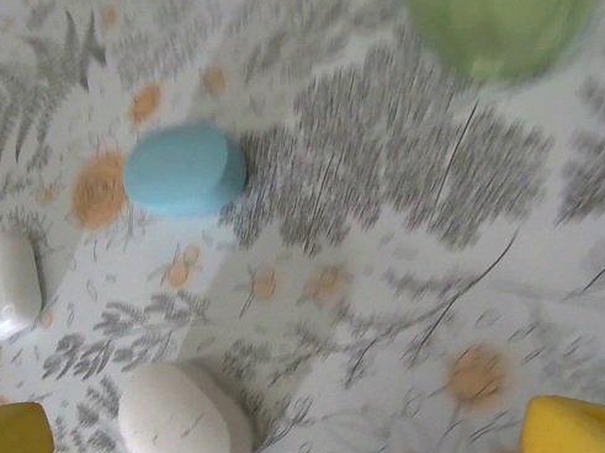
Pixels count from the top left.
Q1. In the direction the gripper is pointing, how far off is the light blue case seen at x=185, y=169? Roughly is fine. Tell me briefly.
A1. Roughly 0.14 m.

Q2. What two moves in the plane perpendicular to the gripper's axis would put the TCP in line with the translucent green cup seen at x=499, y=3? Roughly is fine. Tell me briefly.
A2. Shift 0.06 m to the right and 0.08 m up.

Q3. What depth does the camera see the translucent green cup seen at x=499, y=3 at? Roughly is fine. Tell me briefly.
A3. 0.14 m.

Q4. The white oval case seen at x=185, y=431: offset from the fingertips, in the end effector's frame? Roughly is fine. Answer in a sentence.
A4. It's 0.04 m to the left, 0.07 m down and 0.07 m forward.

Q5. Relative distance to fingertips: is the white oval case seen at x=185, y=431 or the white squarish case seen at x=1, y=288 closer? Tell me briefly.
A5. My pick is the white oval case.

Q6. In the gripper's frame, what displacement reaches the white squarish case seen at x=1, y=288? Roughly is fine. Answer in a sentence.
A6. Go 0.15 m to the left, 0.06 m down and 0.15 m forward.

